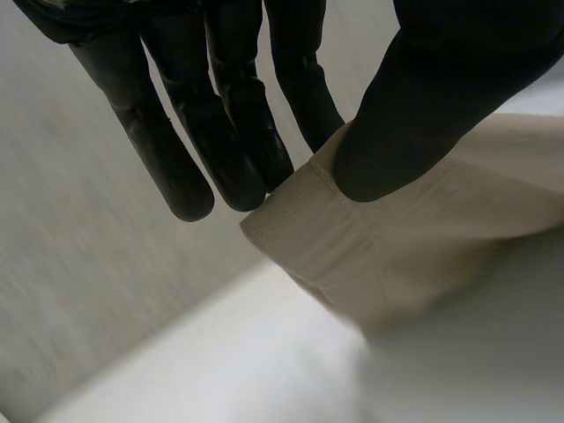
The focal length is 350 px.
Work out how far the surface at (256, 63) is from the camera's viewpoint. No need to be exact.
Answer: 67 centimeters
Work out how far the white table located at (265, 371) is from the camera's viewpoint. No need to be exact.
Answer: 43 centimeters
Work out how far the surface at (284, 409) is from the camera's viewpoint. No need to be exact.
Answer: 37 centimeters
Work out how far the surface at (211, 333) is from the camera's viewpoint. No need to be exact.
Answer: 56 centimeters
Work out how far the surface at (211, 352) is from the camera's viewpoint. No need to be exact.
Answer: 52 centimeters
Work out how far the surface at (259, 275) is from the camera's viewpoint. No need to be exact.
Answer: 66 centimeters
